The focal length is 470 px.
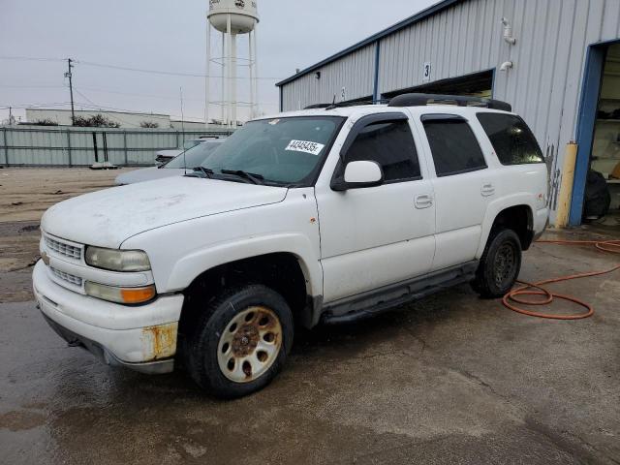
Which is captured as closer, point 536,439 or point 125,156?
point 536,439

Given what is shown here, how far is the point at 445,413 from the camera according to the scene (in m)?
3.00

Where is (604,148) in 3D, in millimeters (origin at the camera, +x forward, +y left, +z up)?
(11344, -7049, 2002)

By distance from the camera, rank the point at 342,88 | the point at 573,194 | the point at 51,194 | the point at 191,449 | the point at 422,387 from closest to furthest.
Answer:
1. the point at 191,449
2. the point at 422,387
3. the point at 573,194
4. the point at 51,194
5. the point at 342,88

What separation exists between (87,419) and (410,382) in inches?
84.3

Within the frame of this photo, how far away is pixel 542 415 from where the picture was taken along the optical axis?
9.77 ft

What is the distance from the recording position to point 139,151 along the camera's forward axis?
32.1 m

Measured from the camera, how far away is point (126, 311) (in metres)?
2.64

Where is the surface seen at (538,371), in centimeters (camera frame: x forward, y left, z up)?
(356, -171, -104)

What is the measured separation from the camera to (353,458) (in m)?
2.58

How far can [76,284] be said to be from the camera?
2.90m

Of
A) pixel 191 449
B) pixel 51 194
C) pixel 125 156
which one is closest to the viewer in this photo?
pixel 191 449

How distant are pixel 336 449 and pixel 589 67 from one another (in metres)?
8.45

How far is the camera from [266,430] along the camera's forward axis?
2832 millimetres

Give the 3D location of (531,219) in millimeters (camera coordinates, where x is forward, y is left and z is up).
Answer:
(5195, -2423, 143)

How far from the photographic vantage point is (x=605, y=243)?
7.77 meters

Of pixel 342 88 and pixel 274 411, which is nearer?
pixel 274 411

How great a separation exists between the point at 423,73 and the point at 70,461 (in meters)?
12.7

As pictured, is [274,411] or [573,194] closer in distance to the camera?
[274,411]

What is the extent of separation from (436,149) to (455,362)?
5.94ft

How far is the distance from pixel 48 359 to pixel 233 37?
1560 inches

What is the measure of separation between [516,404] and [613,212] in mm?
10131

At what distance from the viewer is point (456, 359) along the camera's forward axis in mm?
3752
